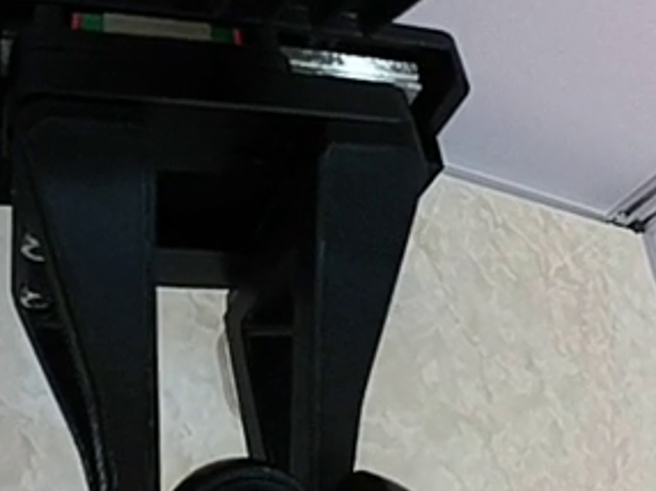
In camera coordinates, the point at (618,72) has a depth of 25.7 in.
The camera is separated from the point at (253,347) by 6.4 in.
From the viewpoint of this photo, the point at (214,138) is 5.1 in away.
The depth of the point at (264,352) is 6.3 in.
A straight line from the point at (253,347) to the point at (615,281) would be 24.5 in long.
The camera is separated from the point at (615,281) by 28.1 in.
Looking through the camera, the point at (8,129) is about 4.7 in away.
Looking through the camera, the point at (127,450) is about 4.3 in away.
